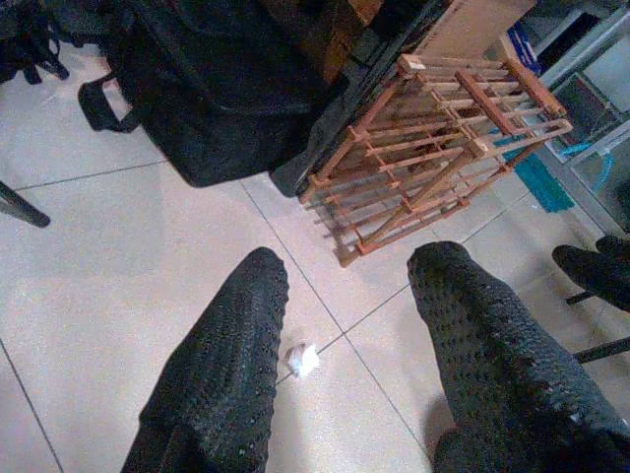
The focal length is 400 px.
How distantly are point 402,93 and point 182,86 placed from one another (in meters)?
0.468

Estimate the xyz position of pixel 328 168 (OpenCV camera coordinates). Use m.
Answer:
(0.024, -0.160, 0.961)

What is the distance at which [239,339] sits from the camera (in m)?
0.065

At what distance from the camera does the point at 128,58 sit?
0.872 metres

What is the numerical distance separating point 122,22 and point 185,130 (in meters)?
0.265

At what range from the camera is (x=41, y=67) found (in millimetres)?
856

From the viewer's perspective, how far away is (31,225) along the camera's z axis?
69.7cm

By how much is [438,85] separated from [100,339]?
749 millimetres

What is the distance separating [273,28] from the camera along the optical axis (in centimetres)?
100.3

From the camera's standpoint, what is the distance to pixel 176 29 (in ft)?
2.711

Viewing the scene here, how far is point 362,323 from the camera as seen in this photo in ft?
3.141

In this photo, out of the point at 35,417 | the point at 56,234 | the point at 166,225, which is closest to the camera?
the point at 35,417

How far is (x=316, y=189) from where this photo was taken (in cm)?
101.5

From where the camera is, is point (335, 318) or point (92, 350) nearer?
point (92, 350)

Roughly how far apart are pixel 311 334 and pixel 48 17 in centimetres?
90.2

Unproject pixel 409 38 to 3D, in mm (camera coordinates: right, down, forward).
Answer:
(169, -366, 747)

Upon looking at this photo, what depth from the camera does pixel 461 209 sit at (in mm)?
1417

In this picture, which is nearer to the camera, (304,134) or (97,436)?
(97,436)

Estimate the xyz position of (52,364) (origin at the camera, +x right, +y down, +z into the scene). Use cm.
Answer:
(-40.7, 19.7, 61.4)

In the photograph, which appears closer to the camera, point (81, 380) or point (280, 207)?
point (81, 380)

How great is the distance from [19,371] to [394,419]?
69.1 cm

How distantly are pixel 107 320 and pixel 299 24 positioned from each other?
2.593ft

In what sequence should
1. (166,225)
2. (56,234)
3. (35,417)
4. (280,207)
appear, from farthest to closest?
(280,207) → (166,225) → (56,234) → (35,417)
